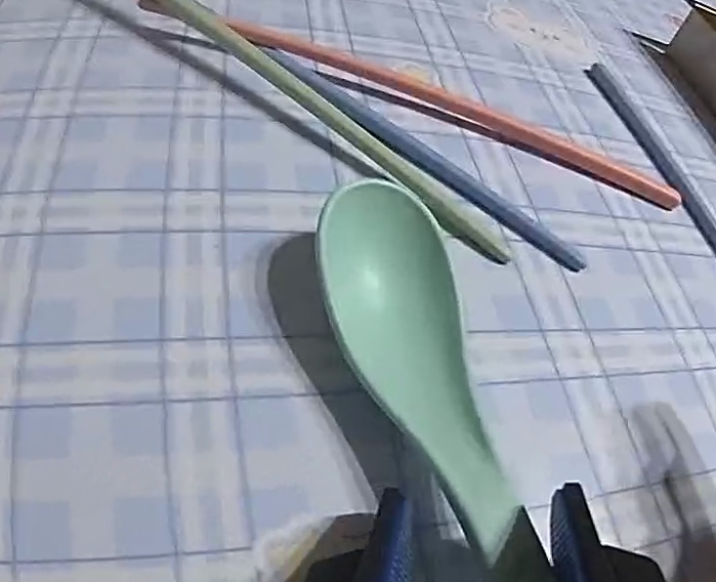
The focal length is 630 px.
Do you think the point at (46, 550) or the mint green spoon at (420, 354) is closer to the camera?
The point at (46, 550), I think.
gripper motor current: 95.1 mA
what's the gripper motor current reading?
The gripper motor current reads 95.1 mA.
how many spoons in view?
one
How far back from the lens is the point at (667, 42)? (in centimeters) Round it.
The camera is 37 cm from the point at (667, 42).
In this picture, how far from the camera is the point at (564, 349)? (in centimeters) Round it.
Maybe 17 cm.
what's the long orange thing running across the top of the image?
a chopstick
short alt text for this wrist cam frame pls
Gripper holding utensil over plaid tablecloth
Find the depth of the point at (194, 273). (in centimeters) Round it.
Looks like 16 cm.
